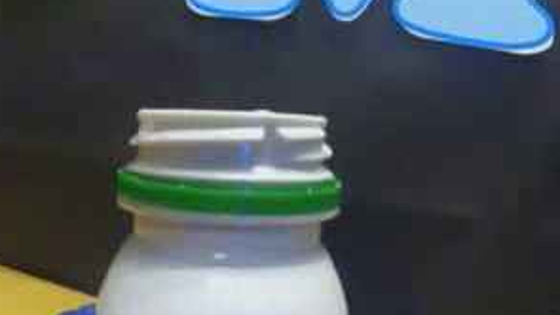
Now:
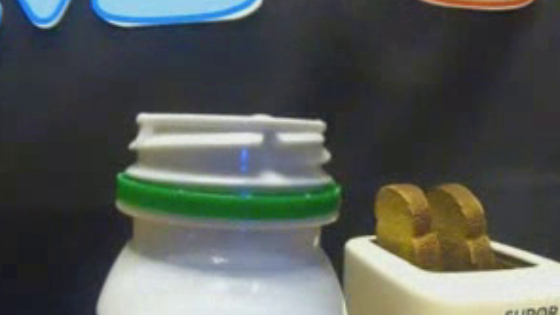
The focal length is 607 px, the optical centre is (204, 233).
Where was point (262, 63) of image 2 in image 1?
[535, 99]
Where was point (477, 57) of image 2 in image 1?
out of view
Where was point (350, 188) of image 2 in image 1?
out of view
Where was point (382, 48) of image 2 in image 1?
out of view
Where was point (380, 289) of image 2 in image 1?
out of view
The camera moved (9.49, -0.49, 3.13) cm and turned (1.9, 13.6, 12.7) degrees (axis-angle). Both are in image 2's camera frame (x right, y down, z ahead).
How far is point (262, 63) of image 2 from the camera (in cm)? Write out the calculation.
Match in image 1: (535, 99)
Lens distortion: too large to triangulate
Estimated depth ≈ 49.3 cm
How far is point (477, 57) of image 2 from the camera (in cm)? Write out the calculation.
Match in image 1: out of view, so can't triangulate
Estimated depth ≈ 49.3 cm
